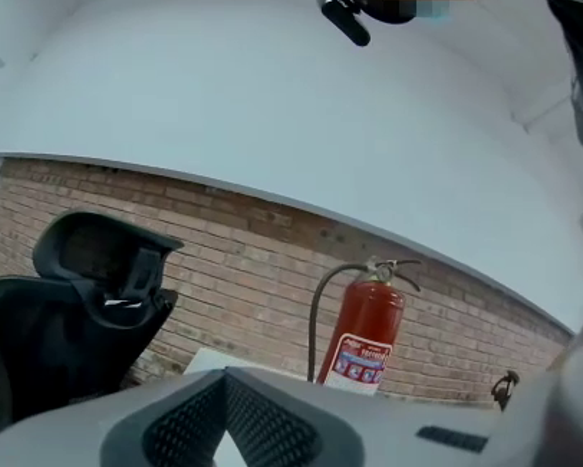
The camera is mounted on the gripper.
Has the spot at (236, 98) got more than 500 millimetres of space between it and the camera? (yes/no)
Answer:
Yes
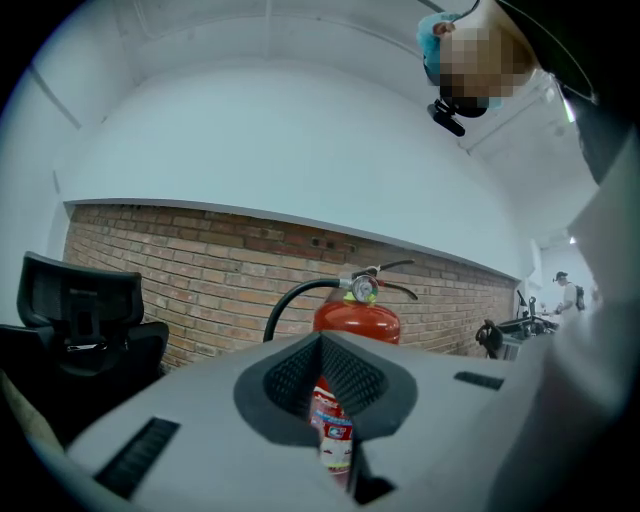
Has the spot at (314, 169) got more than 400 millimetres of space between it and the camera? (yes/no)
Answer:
Yes
